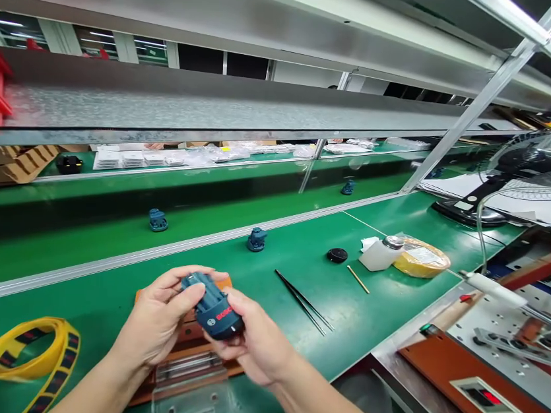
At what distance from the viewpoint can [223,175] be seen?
1.707 meters

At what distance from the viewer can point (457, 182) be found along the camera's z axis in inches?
48.93

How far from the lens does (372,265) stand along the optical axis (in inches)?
22.30

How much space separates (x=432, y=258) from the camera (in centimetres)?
59.8

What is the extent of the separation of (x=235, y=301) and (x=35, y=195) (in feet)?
3.640

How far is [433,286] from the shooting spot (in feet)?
1.891

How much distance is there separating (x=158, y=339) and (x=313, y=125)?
616 mm

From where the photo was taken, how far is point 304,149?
1.466 m

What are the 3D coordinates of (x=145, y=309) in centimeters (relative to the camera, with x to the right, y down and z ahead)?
(-13.9, 14.7, 21.1)

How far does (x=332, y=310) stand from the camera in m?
0.455

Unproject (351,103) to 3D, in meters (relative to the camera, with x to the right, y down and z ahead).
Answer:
(0.258, -0.471, 0.746)

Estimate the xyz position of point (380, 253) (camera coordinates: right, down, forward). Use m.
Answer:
(0.245, 0.148, 0.540)

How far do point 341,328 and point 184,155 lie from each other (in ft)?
3.594

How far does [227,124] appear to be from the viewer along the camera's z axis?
1.388ft

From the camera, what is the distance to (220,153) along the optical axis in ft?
3.853
